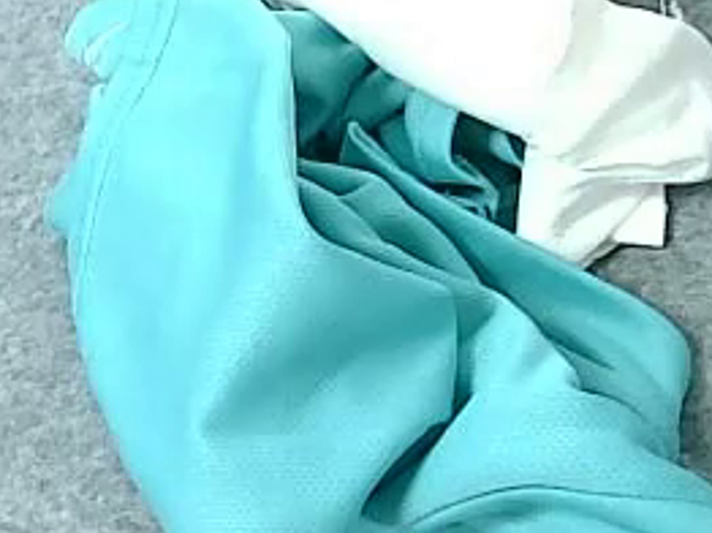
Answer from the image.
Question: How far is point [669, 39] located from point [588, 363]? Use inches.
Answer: 3.0 inches

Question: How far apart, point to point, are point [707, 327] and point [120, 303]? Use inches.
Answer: 5.2 inches

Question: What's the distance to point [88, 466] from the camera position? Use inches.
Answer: 12.7 inches

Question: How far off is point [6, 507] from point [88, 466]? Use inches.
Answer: 1.0 inches

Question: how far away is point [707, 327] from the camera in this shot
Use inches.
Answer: 11.4 inches

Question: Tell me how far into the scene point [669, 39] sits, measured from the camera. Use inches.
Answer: 11.7 inches

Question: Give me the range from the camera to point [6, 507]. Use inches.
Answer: 12.8 inches

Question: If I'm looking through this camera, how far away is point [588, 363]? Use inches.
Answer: 11.0 inches

